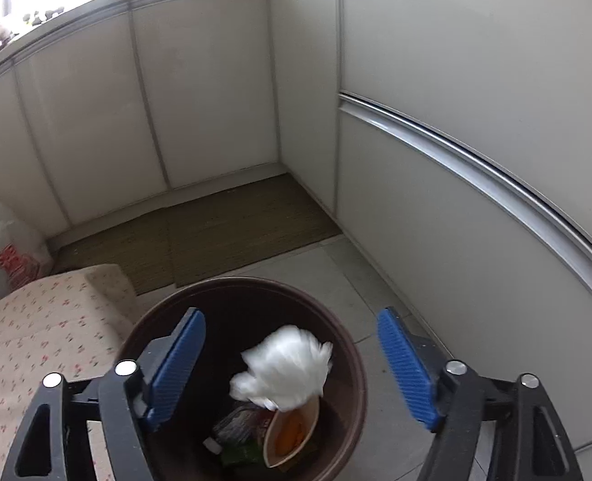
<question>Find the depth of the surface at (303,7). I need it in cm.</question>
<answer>I'd say 47.5cm.</answer>
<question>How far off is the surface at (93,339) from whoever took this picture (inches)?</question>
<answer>Maybe 10.9in.</answer>
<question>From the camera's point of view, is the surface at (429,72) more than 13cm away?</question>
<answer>yes</answer>
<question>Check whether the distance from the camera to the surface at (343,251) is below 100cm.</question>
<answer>yes</answer>
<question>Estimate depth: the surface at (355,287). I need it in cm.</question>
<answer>Depth: 64.9cm.</answer>
